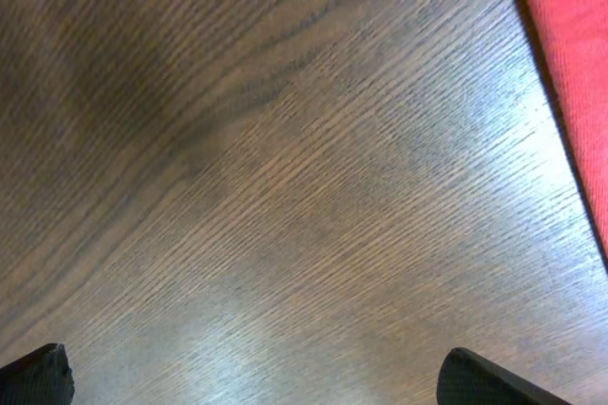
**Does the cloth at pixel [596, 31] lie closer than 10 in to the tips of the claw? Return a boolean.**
true

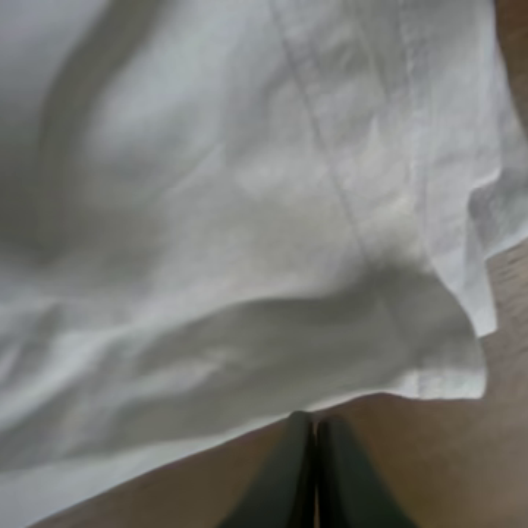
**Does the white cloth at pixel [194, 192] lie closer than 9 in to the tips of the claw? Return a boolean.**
true

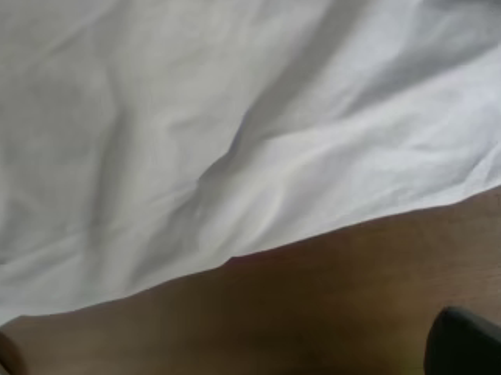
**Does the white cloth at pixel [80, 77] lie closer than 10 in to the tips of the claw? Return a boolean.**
true

